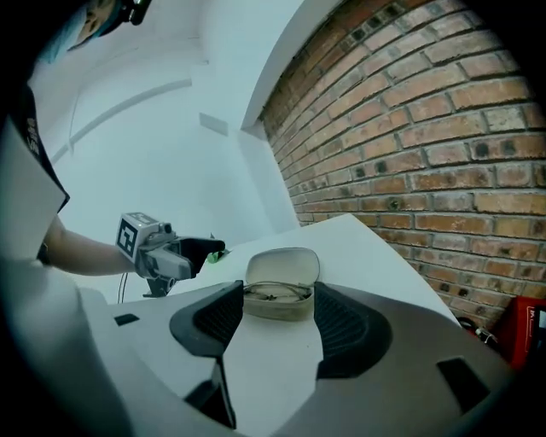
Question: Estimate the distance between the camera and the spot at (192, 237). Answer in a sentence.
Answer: The z-distance from the camera to the spot at (192, 237) is 256 mm.

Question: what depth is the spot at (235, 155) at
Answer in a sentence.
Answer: From the lens, the spot at (235, 155) is about 797 mm away.

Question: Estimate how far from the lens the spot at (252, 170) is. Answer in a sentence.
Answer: The z-distance from the camera to the spot at (252, 170) is 778 mm.

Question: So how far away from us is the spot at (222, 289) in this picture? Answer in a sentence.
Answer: From the viewpoint of this photo, the spot at (222, 289) is 77 mm away.

